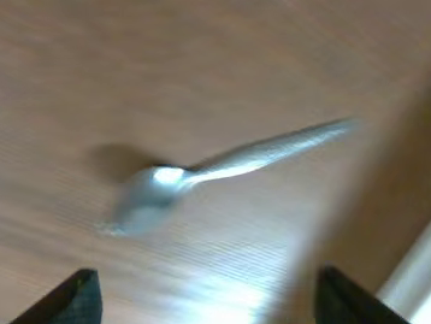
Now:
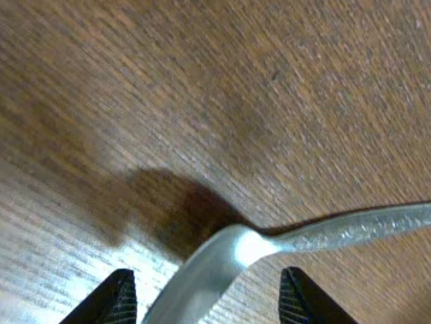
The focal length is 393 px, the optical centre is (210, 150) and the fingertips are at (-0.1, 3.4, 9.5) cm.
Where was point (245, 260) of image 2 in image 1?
[177, 188]
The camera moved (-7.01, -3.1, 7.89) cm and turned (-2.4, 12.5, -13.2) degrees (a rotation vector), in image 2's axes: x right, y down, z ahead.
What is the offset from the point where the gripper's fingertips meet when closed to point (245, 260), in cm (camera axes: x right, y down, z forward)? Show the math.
Match in image 1: (177, 188)
Lens distortion: small
Corrected for the turn = (177, 188) rotated by (2.4, -12.5, 13.2) degrees = (82, 154)
Disparity in x = 82 − 245 = -163 px
Pixels from centre = 82 − 210 = -128 px
Depth = (focal length × move right − pixels from centre × move ahead) / disparity = (393 × (-7.01) − (-128) × 7.89) / (-163) = (-2754.93 − (-1009.92)) / (-163) = -1745.01 / (-163) = 10.7 cm
Right of the camera = (x − centre x) × depth / focal length = (245 − 210) × 10.7 / 393 = 1.0 cm
Down from the camera = (y − centre y) × depth / focal length = (260 − 150) × 10.7 / 393 = 3.0 cm
Offset = (right, down, depth) − fingertips = (1.0, 3.0, 10.7) − (-0.1, 3.4, 9.5) = (1.1, -0.4, 1.2) cm
Would the fingertips close on that exact spot? maybe
